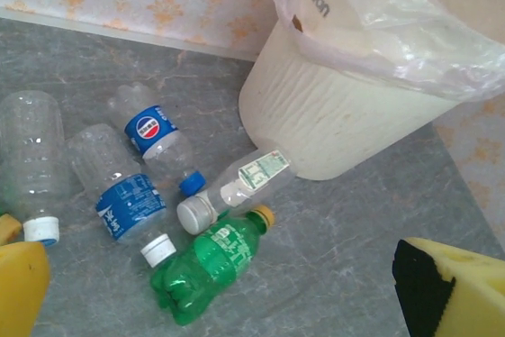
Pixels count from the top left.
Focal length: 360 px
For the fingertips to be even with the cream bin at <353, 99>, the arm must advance 0.29 m.
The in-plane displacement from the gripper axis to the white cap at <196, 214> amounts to 0.02 m to the left and 0.19 m down.
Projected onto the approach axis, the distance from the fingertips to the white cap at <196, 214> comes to 0.24 m.
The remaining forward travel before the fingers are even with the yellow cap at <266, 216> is 0.27 m.
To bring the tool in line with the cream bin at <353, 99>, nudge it right.
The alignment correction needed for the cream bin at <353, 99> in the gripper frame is 0.15 m to the right and 0.07 m down.
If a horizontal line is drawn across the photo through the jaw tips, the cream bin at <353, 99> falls above it.
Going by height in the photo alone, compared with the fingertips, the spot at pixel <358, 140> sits higher.
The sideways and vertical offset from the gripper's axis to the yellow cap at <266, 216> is 0.06 m to the right and 0.21 m down.
